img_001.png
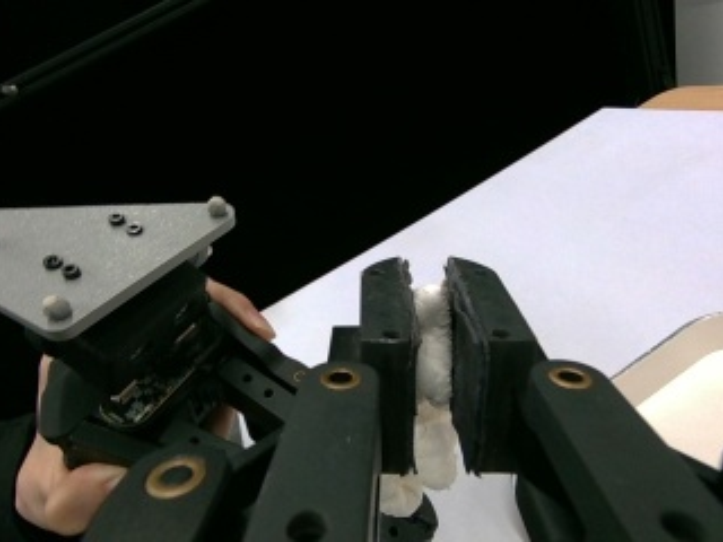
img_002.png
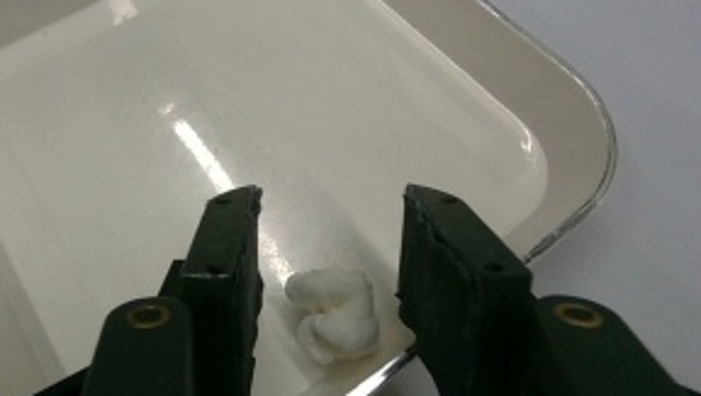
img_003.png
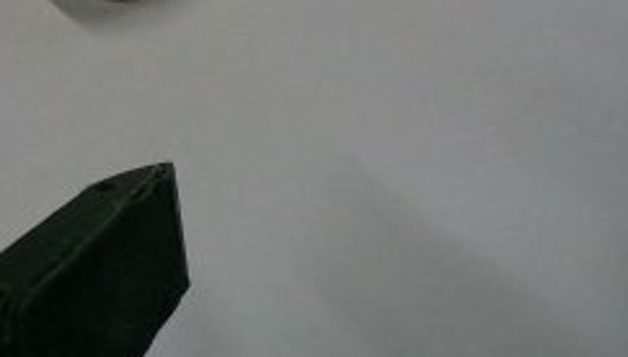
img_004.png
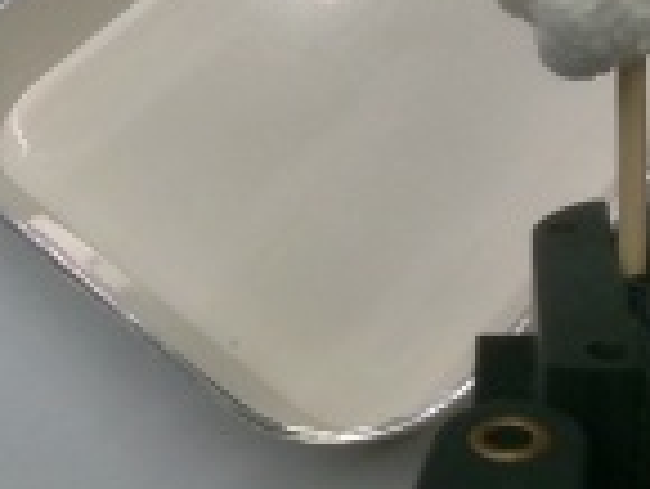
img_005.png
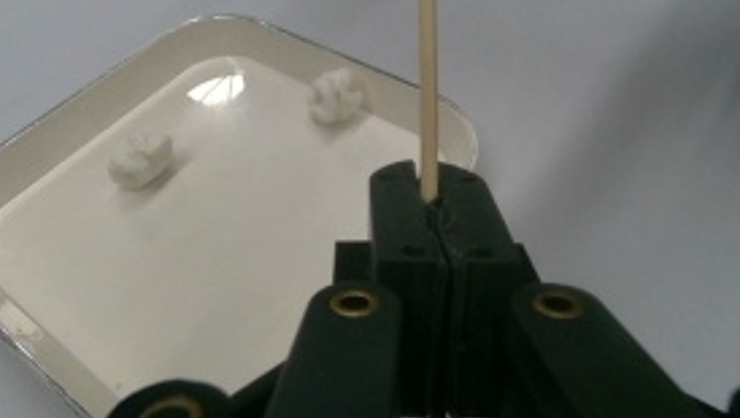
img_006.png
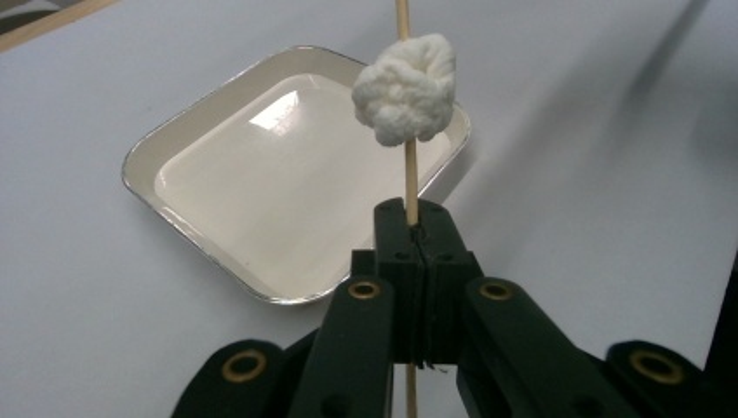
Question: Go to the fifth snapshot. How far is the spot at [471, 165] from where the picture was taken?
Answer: The picture puts the spot at [471, 165] at a depth of 20 cm.

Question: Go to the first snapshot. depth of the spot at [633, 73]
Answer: Seen from the camera, the spot at [633, 73] lies at a depth of 116 cm.

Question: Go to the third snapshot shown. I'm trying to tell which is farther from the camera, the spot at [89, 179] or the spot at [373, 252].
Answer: Comparing how far the spot at [89, 179] and the spot at [373, 252] are from the camera, the farther is the spot at [89, 179].

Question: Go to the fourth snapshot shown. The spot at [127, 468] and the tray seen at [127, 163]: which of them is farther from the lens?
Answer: Between the spot at [127, 468] and the tray seen at [127, 163], the more distant from the lens is the tray seen at [127, 163].

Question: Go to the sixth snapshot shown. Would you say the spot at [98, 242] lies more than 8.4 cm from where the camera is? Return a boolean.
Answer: True

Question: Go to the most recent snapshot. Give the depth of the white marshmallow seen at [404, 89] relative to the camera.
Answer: From where the picture was taken, the white marshmallow seen at [404, 89] is about 9 cm away.

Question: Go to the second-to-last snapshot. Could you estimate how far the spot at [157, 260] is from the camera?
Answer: Judging by eye, the spot at [157, 260] is 20 cm from the camera.

